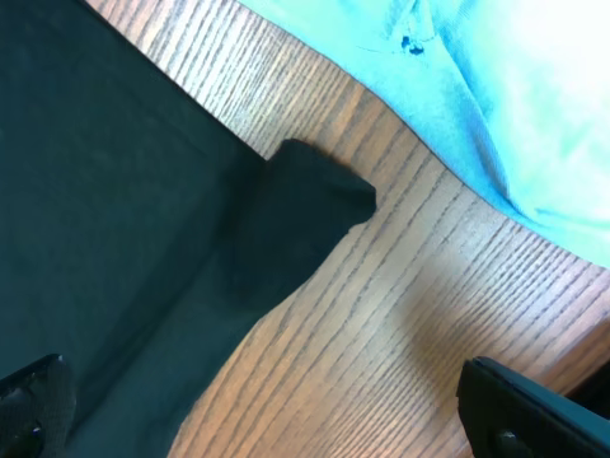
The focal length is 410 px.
> How far ahead of the fingertips, along the approach axis, is the black cloth near [87, 233]?
A. 437 mm B. 140 mm C. 247 mm D. 79 mm
B
> Is the gripper currently to the right of the black cloth near [87, 233], so that it must move left?
A. No B. Yes
B
